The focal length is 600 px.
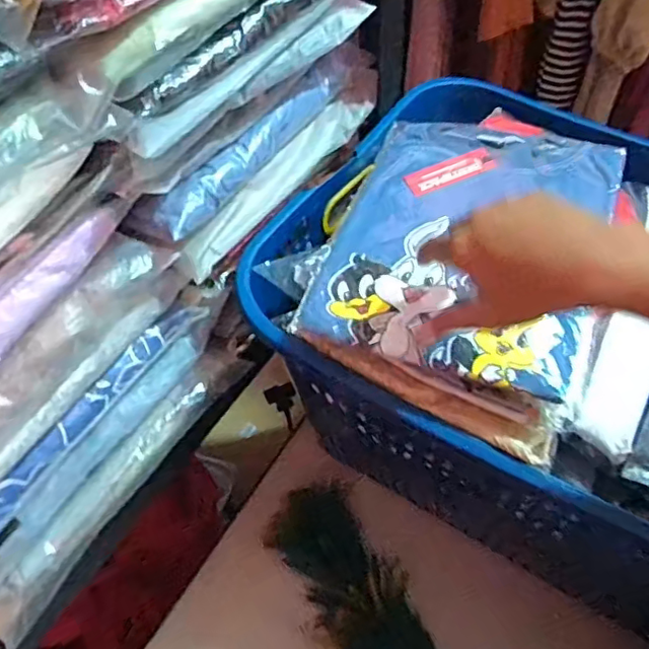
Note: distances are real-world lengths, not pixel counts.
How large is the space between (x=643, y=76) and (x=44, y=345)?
0.84 m

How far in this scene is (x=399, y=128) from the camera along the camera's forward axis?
1.982 feet

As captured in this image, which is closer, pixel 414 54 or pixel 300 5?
pixel 300 5

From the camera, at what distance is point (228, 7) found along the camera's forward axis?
42.1 centimetres

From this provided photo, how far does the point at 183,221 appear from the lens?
1.509ft

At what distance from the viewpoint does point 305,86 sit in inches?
22.26

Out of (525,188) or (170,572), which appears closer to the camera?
(525,188)

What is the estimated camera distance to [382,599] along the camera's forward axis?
60.0cm

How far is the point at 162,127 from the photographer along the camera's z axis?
1.340ft

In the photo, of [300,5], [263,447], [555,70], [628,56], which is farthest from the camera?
[263,447]

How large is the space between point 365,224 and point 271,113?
0.426 ft

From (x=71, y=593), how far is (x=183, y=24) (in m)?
0.75

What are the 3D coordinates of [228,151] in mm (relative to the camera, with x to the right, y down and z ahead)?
(-81, -146, 507)

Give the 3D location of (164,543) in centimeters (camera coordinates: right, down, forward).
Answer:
(-24.8, 33.9, 93.4)

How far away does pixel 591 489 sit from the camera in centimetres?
47.1

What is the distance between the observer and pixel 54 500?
470 mm

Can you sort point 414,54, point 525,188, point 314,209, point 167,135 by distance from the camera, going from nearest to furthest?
1. point 167,135
2. point 525,188
3. point 314,209
4. point 414,54

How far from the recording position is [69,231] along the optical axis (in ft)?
1.40

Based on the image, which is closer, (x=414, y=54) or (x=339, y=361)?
(x=339, y=361)

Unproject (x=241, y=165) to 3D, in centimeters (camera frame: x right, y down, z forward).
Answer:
(-7.0, -13.4, 50.7)

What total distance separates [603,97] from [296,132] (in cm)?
55.8

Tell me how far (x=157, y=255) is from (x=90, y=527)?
0.23 m

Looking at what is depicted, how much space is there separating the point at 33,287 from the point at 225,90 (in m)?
0.20
